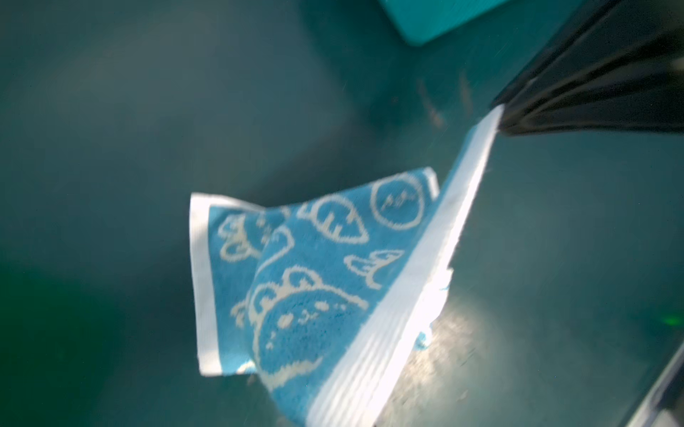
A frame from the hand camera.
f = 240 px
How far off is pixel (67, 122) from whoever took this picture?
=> 21.3 centimetres
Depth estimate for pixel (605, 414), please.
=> 22.8 centimetres
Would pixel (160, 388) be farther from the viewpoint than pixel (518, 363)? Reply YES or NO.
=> NO
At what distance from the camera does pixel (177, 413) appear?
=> 18.8 centimetres
